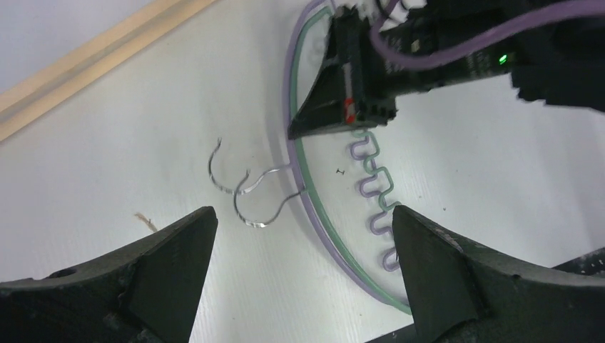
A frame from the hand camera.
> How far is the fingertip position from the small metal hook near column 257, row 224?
It's 21.4 centimeters.
